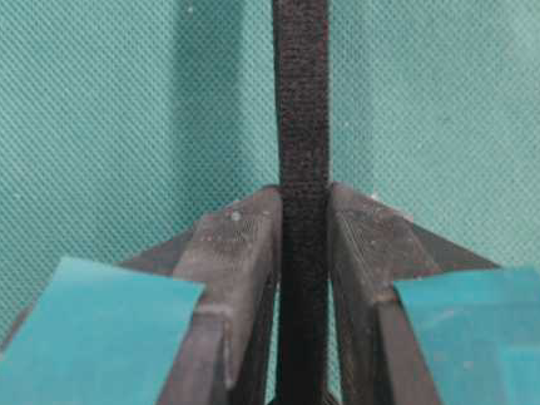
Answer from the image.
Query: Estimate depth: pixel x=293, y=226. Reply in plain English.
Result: Roughly 15.0 centimeters from the viewpoint.
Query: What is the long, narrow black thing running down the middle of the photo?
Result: A strap or band
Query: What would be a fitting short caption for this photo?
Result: Gripper fingers around a black strap
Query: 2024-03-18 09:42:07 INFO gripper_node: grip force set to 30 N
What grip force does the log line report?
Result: 30 N
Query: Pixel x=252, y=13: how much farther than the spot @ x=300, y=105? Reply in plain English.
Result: By about 4.5 centimeters.
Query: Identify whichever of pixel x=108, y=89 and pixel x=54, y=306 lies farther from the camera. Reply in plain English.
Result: Pixel x=108, y=89 is deeper.
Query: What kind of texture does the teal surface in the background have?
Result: It has a fine, regular pattern of tiny dimples, like woven or non-woven fabric.
